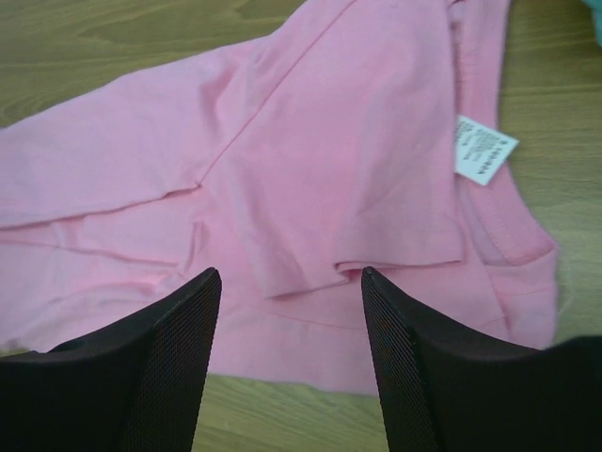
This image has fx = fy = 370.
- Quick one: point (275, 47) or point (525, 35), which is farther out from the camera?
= point (275, 47)
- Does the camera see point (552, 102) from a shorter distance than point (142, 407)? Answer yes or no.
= no
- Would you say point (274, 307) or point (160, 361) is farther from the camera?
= point (274, 307)
